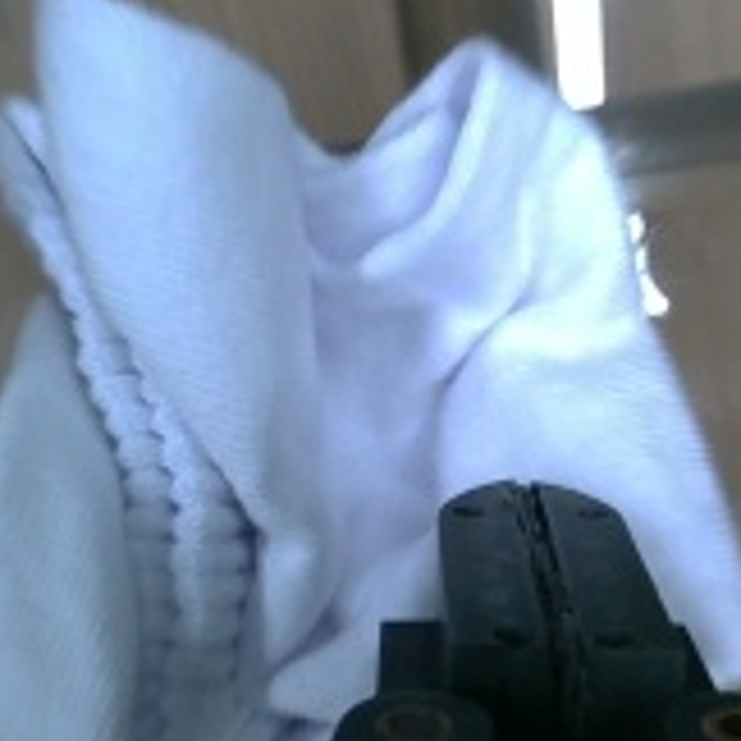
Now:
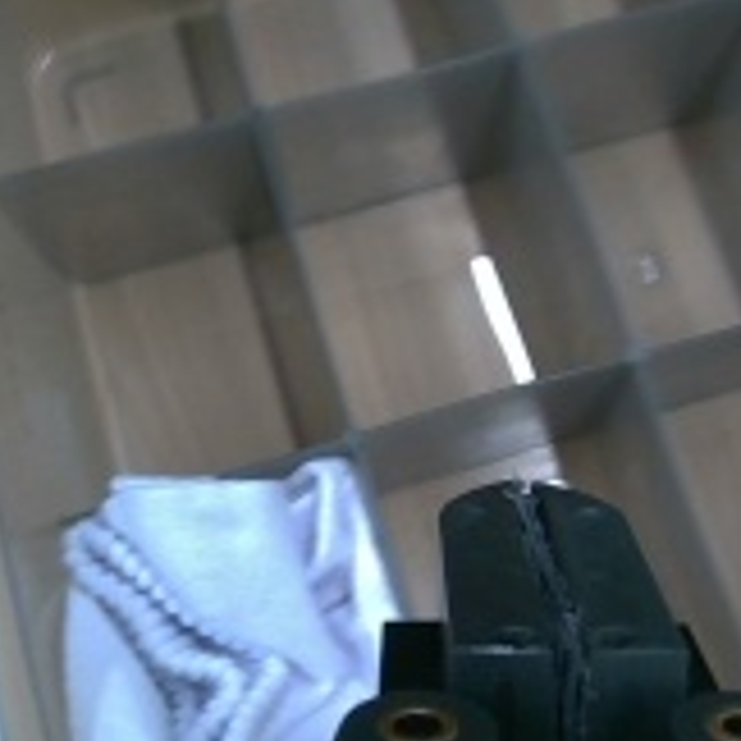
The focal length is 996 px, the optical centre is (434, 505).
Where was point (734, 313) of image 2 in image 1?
out of view
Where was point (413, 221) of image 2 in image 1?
out of view
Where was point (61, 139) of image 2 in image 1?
out of view
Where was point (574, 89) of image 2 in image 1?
out of view
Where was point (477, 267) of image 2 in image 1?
out of view
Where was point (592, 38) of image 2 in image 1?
out of view
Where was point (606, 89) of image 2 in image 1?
out of view
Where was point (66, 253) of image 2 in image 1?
out of view
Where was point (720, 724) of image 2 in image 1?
on the gripper
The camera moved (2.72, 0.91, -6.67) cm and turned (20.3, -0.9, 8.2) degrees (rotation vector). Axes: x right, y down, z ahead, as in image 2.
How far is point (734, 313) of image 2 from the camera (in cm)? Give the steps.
Same point in image 1: out of view, so can't triangulate
Estimated depth ≈ 25.0 cm
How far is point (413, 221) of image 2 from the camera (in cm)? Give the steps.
Same point in image 1: out of view, so can't triangulate
Estimated depth ≈ 25.4 cm
